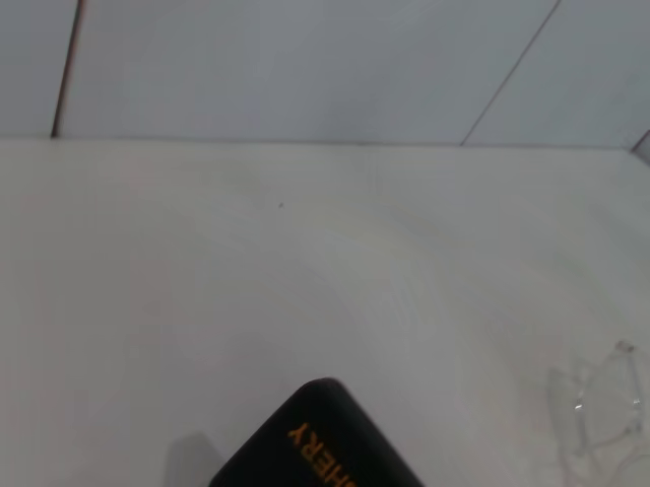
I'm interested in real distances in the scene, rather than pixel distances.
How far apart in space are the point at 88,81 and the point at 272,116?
14.0 centimetres

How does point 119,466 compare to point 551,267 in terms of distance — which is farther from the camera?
point 551,267

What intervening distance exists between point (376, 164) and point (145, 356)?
294 mm

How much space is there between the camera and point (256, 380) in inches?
12.22

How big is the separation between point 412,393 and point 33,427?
7.64 inches

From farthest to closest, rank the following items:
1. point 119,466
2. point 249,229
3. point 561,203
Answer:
1. point 561,203
2. point 249,229
3. point 119,466

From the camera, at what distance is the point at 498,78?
573mm

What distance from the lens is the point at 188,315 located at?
324mm

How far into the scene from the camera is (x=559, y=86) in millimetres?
635

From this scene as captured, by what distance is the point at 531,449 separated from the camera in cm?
35.4

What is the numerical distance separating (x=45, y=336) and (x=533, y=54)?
485mm

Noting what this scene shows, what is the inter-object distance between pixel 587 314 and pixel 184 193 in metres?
0.323

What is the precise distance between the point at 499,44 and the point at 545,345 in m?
0.264

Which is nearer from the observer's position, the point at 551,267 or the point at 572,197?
the point at 551,267

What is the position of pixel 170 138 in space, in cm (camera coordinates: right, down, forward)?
(-10.3, -7.5, 43.2)

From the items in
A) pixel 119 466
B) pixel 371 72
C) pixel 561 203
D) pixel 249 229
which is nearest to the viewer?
pixel 119 466

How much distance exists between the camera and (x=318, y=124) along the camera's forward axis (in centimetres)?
49.9

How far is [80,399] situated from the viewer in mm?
267

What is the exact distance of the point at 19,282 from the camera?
0.298m

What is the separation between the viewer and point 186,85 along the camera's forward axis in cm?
40.8

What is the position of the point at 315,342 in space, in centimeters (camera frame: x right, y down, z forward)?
(-0.2, 5.4, 34.6)

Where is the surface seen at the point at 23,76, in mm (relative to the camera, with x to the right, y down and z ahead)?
(-164, -95, 349)

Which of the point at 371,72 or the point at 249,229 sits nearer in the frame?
the point at 249,229
